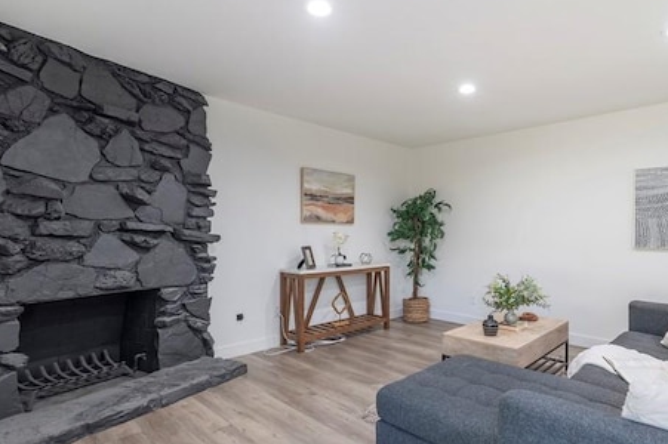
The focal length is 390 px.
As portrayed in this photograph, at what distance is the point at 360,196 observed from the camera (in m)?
5.26

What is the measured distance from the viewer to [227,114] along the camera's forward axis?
13.3 feet

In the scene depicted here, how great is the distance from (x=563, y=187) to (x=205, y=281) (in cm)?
386

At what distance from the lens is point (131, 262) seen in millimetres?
3303

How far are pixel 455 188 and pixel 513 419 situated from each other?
432 centimetres

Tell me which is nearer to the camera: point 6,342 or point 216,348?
point 6,342

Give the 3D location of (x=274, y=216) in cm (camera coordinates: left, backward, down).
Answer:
(60, -438, -5)

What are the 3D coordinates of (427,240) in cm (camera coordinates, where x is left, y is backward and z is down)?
(-136, -550, 27)

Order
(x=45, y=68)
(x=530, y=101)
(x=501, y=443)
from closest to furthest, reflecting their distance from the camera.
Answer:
(x=501, y=443) < (x=45, y=68) < (x=530, y=101)

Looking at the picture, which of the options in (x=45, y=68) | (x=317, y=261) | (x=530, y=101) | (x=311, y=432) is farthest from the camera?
(x=317, y=261)

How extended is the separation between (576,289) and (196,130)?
4.18 metres

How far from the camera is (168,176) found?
354cm

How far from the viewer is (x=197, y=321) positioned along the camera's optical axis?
12.0ft

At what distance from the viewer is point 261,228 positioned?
14.0 ft

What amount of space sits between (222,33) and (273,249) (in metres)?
2.26

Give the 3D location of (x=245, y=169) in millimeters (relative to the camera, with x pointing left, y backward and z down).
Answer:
(861, -4169, -528)

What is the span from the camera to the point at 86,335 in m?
3.51

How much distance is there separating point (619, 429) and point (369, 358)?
2863 millimetres

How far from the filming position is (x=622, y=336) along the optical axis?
2864mm

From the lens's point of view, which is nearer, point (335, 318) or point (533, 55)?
point (533, 55)

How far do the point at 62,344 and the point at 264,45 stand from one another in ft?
9.00

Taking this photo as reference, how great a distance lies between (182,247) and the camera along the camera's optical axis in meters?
3.61

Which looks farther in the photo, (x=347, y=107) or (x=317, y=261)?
(x=317, y=261)
